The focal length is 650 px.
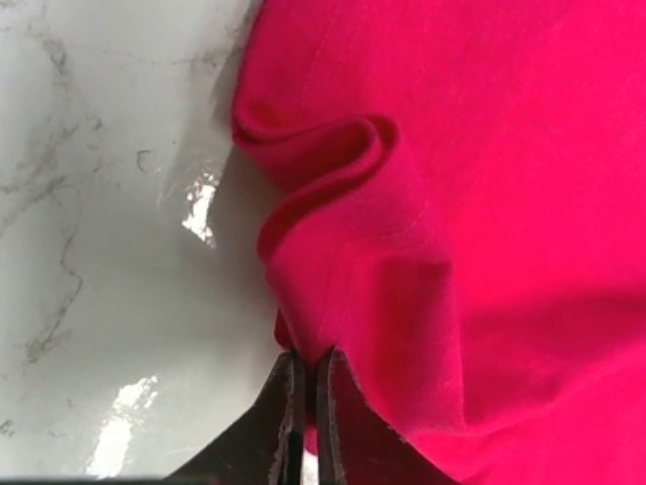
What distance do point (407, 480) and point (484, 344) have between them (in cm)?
11.6

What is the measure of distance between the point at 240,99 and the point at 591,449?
0.177 m

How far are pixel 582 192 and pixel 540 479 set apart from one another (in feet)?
0.335

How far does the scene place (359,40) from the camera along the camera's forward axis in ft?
0.486

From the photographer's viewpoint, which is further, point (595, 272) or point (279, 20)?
point (595, 272)

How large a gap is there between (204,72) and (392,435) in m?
0.085

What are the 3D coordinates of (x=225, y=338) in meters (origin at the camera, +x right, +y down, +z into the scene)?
(-0.024, 0.023, 0.155)

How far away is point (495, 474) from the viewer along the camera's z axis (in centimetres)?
20.8

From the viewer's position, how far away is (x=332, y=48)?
0.478 ft

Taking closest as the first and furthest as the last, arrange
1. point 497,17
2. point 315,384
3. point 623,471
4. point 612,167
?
point 315,384
point 497,17
point 612,167
point 623,471

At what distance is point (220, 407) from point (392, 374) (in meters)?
0.046

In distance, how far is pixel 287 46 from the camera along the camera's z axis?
0.464 ft

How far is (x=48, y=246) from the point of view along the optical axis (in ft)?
0.431

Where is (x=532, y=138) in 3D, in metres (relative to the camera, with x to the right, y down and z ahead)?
(0.057, -0.028, 0.177)

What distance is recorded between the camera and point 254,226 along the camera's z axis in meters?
0.151

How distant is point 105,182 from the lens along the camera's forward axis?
133mm

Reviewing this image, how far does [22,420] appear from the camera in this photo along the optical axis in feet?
0.453

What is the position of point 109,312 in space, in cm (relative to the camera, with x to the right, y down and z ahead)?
(-4.7, 1.5, 14.0)

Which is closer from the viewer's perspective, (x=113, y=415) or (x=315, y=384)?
(x=315, y=384)

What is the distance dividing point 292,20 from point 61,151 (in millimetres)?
55

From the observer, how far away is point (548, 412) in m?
0.200

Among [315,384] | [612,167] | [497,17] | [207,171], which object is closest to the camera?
[315,384]
